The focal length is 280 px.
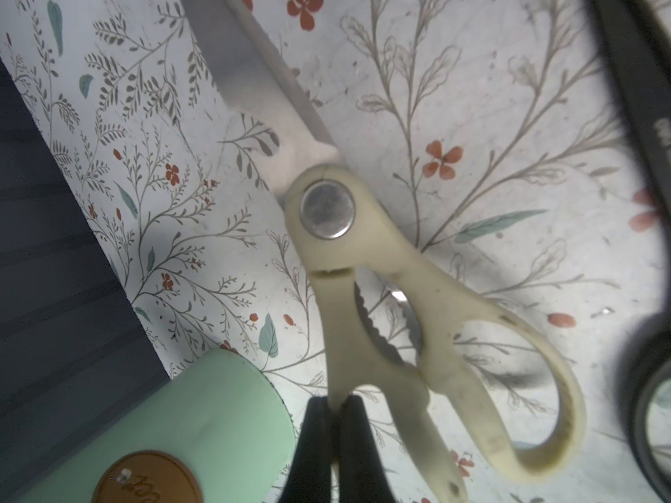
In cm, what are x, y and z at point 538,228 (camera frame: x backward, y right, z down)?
(-9.8, 6.9, -0.7)

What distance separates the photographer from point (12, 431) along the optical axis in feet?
0.76

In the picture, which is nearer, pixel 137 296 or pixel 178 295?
pixel 178 295

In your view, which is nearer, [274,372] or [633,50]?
[633,50]

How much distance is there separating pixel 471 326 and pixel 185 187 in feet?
0.60

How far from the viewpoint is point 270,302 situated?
179 millimetres

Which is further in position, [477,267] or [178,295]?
[178,295]

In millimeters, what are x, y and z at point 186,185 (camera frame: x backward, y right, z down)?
(-184, -98, -41)

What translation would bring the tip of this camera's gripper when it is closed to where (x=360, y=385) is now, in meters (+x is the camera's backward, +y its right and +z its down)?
(0.008, 0.009, -0.012)

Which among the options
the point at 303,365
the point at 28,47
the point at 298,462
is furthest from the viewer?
the point at 28,47

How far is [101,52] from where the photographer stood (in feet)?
0.60

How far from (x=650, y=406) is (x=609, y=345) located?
0.02m

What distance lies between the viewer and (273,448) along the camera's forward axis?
19.4 centimetres

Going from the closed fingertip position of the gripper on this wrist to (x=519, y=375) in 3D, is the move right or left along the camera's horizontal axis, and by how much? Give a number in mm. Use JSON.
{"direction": "right", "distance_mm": 77}

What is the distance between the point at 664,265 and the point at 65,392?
16.10 inches

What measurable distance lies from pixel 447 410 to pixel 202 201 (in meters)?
0.18

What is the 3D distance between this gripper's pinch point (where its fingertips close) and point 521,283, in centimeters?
8.1

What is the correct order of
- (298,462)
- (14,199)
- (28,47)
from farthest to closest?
(14,199)
(28,47)
(298,462)

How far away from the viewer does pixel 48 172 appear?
0.928 feet

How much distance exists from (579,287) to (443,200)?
5.2 cm

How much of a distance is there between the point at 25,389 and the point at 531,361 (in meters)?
0.38

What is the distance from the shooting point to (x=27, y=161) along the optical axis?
27.4cm

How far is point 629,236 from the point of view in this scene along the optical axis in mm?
87

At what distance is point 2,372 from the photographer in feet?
0.77

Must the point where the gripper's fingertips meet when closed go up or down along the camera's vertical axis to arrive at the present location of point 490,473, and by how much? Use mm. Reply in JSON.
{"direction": "down", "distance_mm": 51}

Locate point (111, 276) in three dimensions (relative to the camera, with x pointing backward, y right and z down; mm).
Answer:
(-304, -245, 25)

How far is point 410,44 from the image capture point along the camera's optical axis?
3.89 inches
